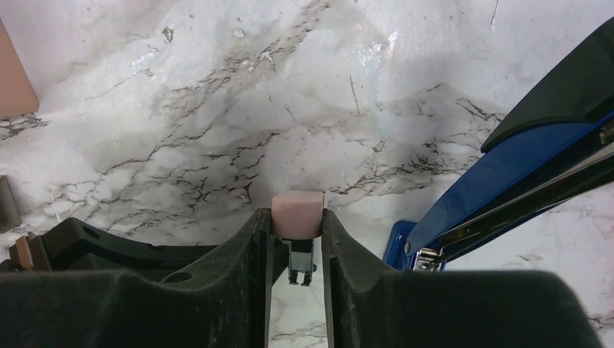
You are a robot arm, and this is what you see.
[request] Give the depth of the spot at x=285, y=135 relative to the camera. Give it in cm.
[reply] about 19.0 centimetres
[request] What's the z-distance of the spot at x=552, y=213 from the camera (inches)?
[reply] about 7.5 inches
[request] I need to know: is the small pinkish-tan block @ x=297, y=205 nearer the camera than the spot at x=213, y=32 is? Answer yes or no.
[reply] yes
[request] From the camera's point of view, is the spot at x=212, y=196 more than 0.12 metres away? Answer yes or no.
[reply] yes
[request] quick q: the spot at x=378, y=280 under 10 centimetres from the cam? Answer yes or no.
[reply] yes
